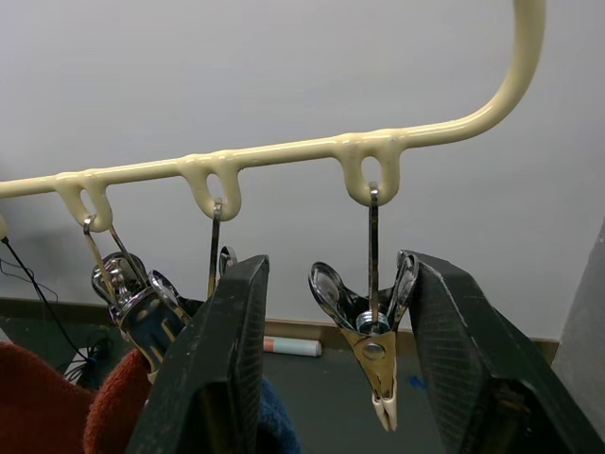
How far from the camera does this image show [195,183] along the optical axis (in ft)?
0.40

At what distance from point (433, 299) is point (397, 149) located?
4.7 centimetres

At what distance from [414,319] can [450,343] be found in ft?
0.07

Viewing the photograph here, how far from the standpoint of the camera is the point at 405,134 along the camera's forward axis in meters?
0.11

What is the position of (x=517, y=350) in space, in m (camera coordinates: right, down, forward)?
(0.037, 0.022, 0.063)

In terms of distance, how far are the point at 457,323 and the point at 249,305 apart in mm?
40

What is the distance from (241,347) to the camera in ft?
0.22

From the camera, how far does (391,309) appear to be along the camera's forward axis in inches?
4.41

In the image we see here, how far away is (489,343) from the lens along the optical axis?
63 mm

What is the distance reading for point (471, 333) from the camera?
0.07 meters

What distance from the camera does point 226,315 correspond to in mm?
70

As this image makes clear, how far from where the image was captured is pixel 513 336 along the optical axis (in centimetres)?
6.5

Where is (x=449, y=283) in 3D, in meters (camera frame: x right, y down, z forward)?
(0.031, 0.012, 0.078)

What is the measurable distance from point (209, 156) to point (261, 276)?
0.05 meters

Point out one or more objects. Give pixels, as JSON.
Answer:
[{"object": "outermost clip", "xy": [371, 330]}]
